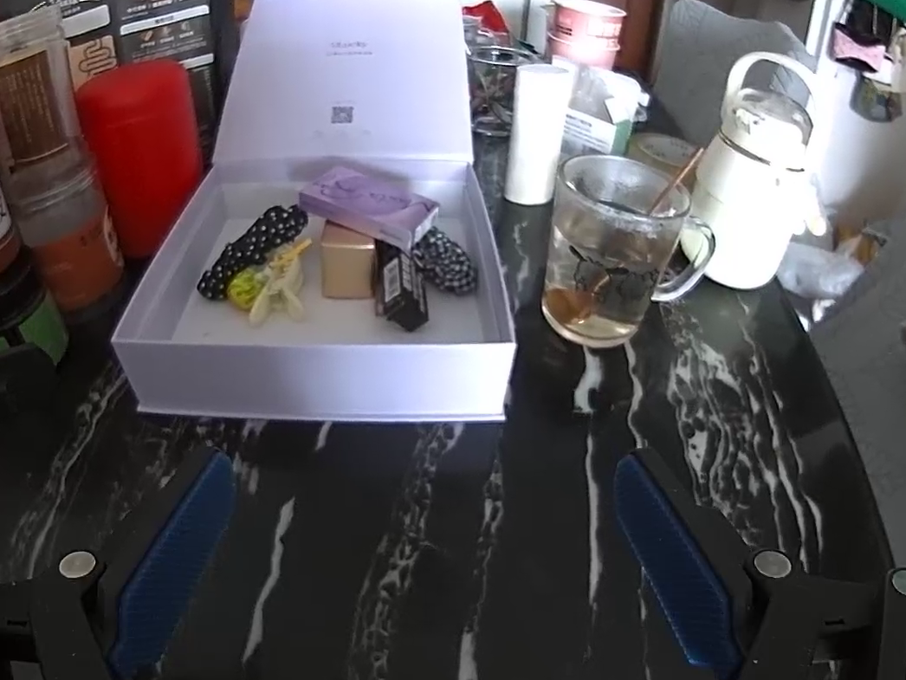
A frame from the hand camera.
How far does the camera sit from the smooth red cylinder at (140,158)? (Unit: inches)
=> 14 in
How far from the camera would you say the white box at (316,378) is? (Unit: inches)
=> 11 in
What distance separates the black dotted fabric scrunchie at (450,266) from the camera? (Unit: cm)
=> 37 cm
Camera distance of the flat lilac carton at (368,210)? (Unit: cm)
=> 35 cm
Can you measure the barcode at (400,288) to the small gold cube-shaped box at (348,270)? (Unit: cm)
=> 4 cm
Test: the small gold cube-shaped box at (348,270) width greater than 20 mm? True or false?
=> true
